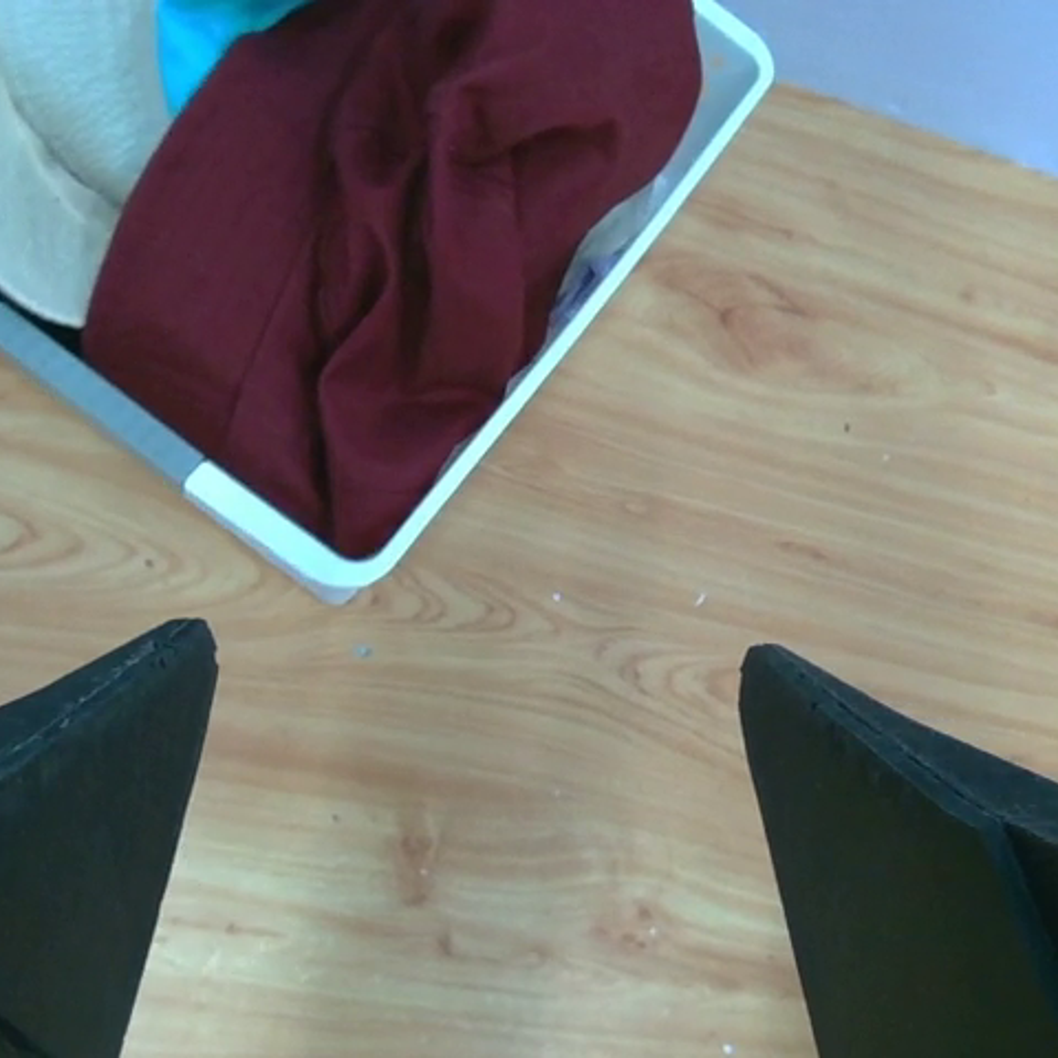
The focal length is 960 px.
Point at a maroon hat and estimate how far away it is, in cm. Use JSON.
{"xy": [406, 142], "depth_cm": 28.4}
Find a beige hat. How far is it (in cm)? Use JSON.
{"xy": [18, 89], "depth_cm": 30.0}
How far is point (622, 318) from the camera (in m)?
0.438
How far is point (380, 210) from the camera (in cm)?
27.3
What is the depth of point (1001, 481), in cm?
46.3
